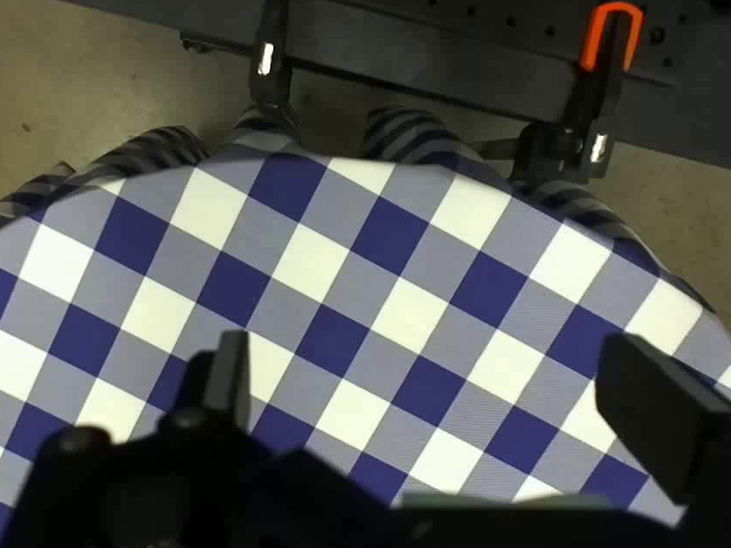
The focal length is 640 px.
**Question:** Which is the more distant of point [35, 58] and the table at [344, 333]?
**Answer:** Farther: point [35, 58]

